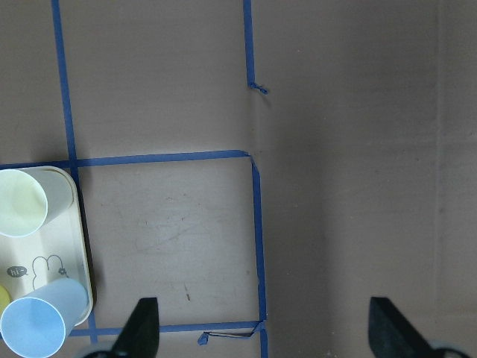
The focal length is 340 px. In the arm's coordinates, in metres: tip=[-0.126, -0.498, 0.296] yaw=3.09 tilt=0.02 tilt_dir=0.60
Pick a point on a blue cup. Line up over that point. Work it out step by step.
Blue cup: at (37, 322)
Spot straight below the gripper: (253, 197)
Offset right in the picture ≈ -0.277 m
Offset up in the picture ≈ -0.152 m
Picture right, in the arm's axes = (cos(yaw), sin(yaw)) = (cos(3.09), sin(3.09)) = (-0.999, 0.052)
Picture up, in the arm's axes = (-sin(yaw), cos(yaw)) = (-0.052, -0.999)
Move = offset right × picture right + offset up × picture up = -0.277 × (-0.999, 0.052) + (-0.152) × (-0.052, -0.999) = (0.285, 0.137) m
New position = tip + move = (-0.126, -0.498) + (0.285, 0.137) = (0.159, -0.361) m
Distance to move = √(0.285² + 0.137²) = 0.316 m
Lined up already (within 0.02 m)? 0.316 ≥ 0.02, so no
